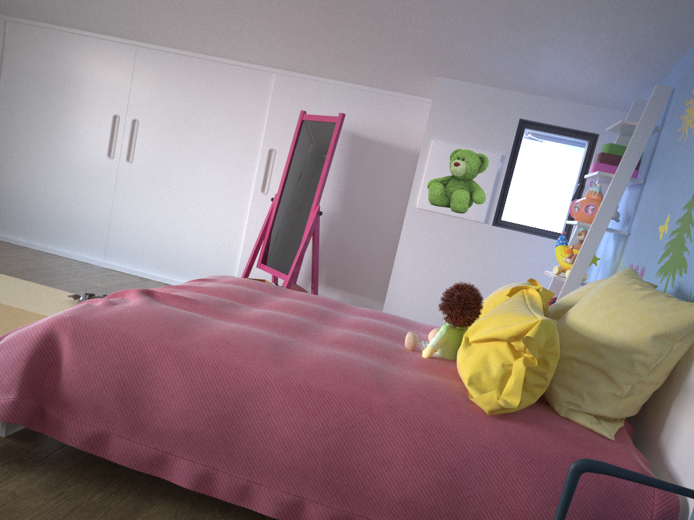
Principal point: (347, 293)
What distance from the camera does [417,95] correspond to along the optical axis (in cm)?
419

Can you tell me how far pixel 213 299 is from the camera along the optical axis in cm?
243

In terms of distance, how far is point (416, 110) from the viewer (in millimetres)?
4235

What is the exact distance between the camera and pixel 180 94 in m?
4.55

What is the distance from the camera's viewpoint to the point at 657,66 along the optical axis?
3.08 metres

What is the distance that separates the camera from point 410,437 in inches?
67.3

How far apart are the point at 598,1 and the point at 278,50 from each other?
2.12m

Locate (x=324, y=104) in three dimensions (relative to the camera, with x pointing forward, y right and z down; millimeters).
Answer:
(4347, -164, -1366)

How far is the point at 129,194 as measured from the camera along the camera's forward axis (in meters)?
4.73

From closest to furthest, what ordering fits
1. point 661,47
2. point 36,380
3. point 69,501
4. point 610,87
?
point 69,501 → point 36,380 → point 661,47 → point 610,87

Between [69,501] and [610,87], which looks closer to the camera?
[69,501]

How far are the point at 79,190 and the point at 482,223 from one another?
3177 millimetres

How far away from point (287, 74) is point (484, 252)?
1928 mm

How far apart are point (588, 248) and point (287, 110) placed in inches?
94.4

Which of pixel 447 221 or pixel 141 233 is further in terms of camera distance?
pixel 141 233

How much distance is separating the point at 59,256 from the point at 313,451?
395 cm

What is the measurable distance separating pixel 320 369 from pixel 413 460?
416mm

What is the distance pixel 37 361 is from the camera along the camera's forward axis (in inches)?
72.6

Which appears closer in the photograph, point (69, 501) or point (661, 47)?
point (69, 501)

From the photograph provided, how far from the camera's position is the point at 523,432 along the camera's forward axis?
69.5 inches

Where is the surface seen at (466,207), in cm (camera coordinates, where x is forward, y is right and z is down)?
(388, 77, -55)

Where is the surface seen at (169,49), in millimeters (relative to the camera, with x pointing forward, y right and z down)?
(4495, -1333, -1824)

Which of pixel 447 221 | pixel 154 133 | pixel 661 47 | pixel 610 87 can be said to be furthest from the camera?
pixel 154 133
